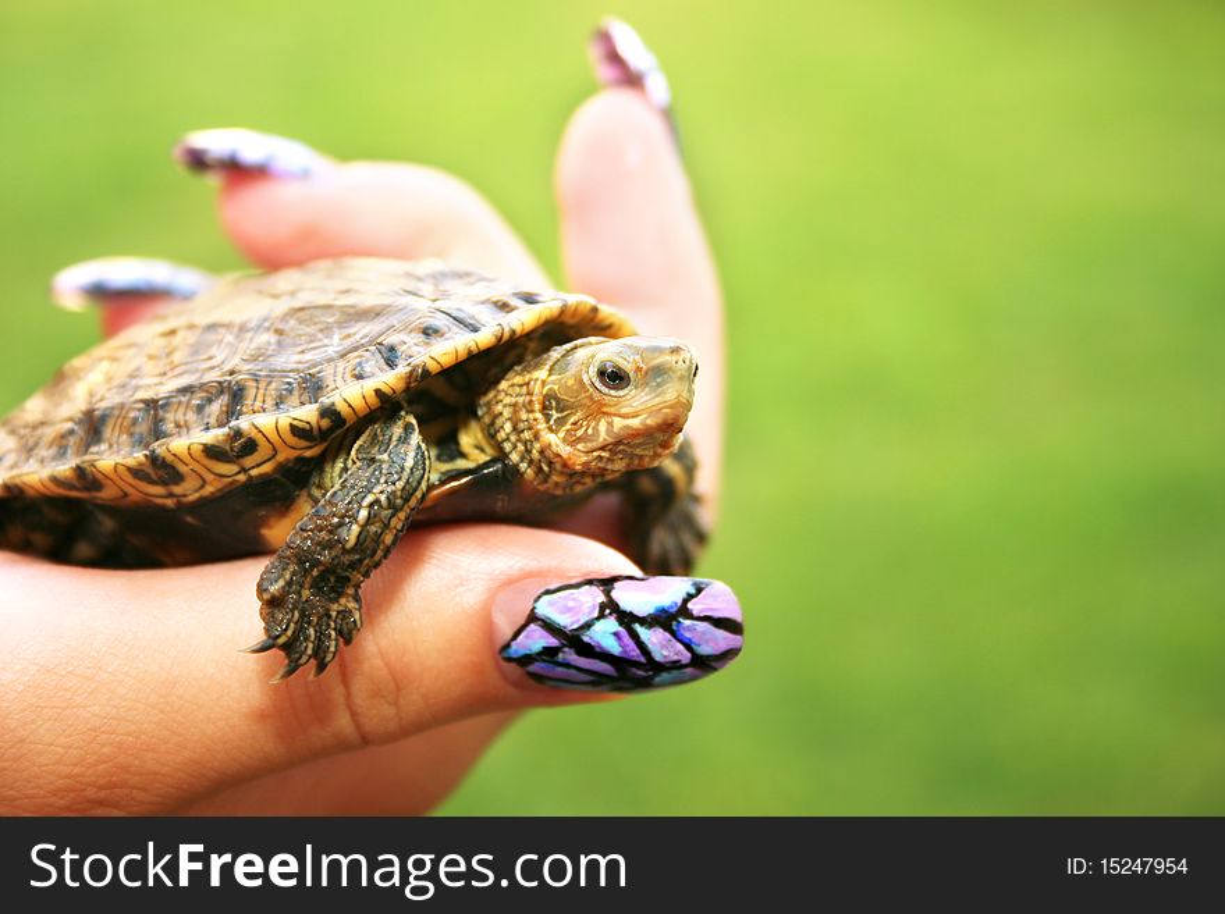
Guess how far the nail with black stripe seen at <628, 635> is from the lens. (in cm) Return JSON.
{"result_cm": 14.4}
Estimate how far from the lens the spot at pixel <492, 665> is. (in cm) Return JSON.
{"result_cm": 15.1}
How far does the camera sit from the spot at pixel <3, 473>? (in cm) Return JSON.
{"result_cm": 16.5}
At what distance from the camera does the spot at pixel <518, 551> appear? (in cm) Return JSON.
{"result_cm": 15.4}
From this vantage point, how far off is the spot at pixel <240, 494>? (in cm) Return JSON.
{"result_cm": 15.5}
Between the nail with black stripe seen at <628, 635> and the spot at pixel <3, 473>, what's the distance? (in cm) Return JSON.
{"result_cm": 6.7}
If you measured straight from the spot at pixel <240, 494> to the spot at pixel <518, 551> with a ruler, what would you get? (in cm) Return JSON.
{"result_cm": 2.6}
